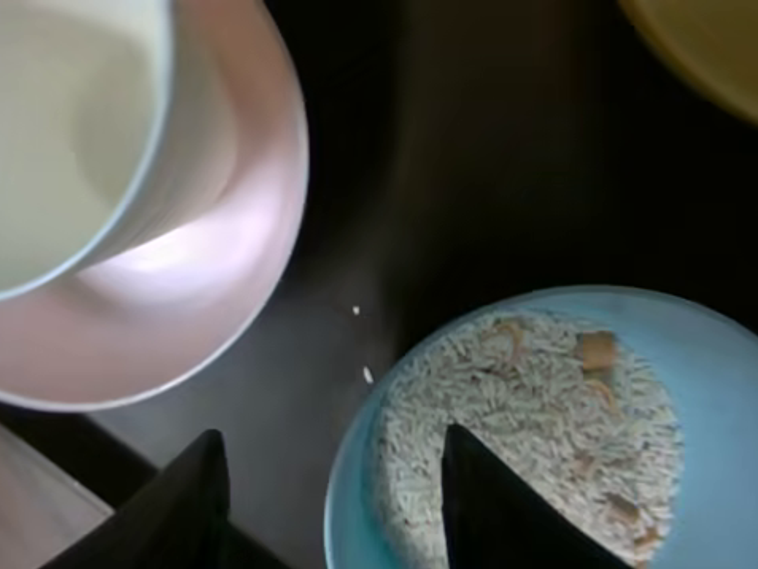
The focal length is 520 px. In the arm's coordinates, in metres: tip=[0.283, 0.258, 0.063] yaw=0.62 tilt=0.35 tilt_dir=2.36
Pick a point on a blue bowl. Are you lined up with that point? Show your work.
Blue bowl: at (754, 525)
Where the gripper would land: (338, 372)
Gap right in the image ≈ 0.112 m
Gap up in the image ≈ -0.031 m
Image right, in the arm's axes = (cos(yaw), sin(yaw)) = (cos(0.62), sin(0.62)) = (0.814, 0.581)
Image up, in the arm's axes = (-sin(yaw), cos(yaw)) = (-0.581, 0.814)
Move = gap right × image right + gap up × image up = 0.112 × (0.814, 0.581) + (-0.031) × (-0.581, 0.814) = (0.109, 0.040) m
Target = tip + move = (0.283, 0.258) + (0.109, 0.040) = (0.392, 0.298) m
Distance to move = √(0.109² + 0.040²) = 0.116 m
Lined up (within 0.02 m)? 0.116 ≥ 0.02, so no
